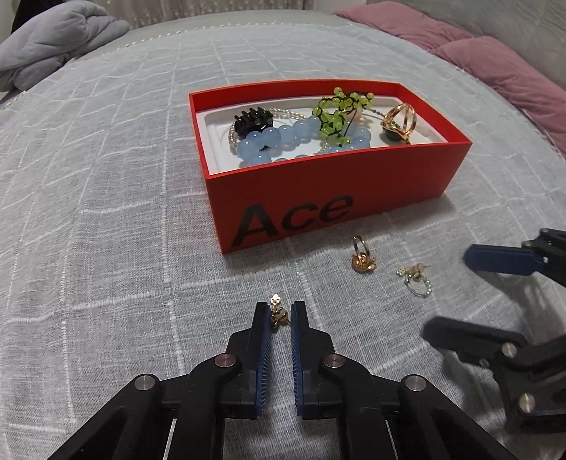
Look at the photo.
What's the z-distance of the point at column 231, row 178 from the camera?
9.8 cm
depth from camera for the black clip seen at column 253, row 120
13.3 cm
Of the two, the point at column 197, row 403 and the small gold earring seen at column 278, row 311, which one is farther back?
The small gold earring seen at column 278, row 311
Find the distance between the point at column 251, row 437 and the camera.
8.1 cm
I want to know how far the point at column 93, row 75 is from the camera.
32.2 cm
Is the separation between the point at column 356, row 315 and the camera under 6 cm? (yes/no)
No
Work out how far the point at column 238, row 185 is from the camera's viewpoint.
10.2 cm
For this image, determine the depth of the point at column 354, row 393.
6.0 cm
